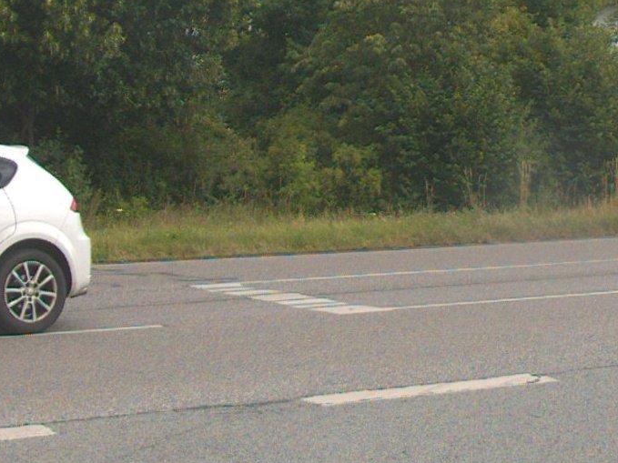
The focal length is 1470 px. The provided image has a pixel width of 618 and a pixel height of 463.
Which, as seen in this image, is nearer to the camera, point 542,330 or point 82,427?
point 82,427

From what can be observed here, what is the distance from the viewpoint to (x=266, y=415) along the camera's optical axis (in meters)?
7.69

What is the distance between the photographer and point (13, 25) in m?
25.6

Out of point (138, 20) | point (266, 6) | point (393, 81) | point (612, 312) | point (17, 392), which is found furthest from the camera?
point (266, 6)

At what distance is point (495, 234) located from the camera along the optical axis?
70.8ft

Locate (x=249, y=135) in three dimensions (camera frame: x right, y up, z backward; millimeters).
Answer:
(-1429, 2213, -35694)

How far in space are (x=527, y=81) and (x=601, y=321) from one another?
837 inches

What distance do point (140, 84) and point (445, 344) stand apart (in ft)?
60.6

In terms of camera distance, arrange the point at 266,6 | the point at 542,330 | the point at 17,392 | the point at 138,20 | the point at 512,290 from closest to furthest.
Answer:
the point at 17,392 → the point at 542,330 → the point at 512,290 → the point at 138,20 → the point at 266,6

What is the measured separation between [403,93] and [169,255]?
11482mm

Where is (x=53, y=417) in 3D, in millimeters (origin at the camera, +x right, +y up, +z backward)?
(-1306, -900, -7696)

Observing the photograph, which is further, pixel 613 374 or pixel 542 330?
pixel 542 330

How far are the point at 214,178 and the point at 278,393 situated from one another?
23426 millimetres

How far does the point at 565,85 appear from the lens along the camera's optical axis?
1219 inches

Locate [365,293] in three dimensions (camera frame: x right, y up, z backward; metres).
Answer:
(0.53, -0.55, -13.75)

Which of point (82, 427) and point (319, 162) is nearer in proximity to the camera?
point (82, 427)

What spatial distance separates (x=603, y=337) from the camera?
33.7 feet

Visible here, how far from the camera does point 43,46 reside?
2539cm

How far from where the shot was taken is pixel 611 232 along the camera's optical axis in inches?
878

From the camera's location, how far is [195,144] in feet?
104

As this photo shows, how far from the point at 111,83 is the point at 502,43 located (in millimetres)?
10434

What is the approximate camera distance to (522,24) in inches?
1293

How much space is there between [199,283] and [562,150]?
17314mm
